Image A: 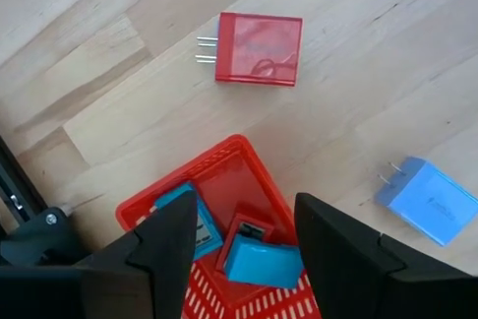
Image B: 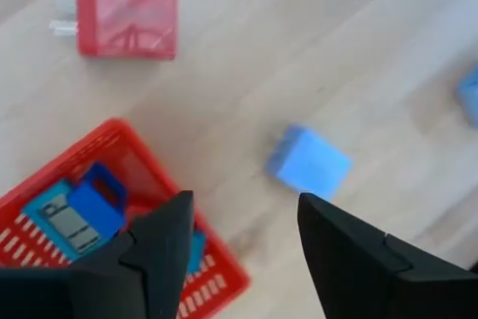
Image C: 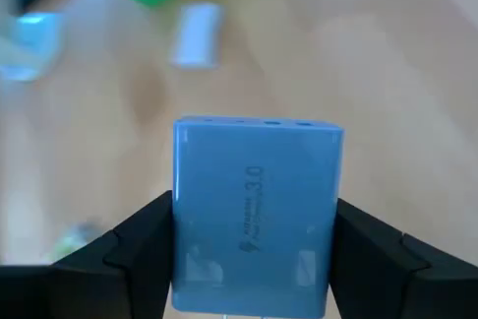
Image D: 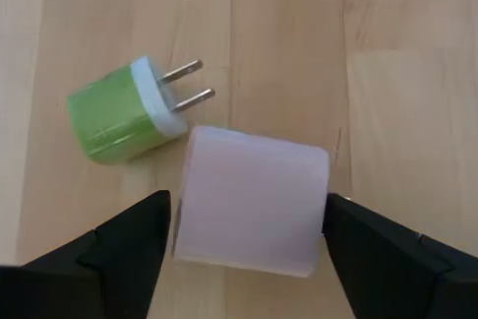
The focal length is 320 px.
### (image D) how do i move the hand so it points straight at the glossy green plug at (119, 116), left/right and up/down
left 43 mm, then up 29 mm

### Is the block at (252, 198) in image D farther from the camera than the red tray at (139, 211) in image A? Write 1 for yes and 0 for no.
0

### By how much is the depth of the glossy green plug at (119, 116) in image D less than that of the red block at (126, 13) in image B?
69 mm

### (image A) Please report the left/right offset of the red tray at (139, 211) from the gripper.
left 71 mm

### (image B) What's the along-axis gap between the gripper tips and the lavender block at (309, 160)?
~142 mm

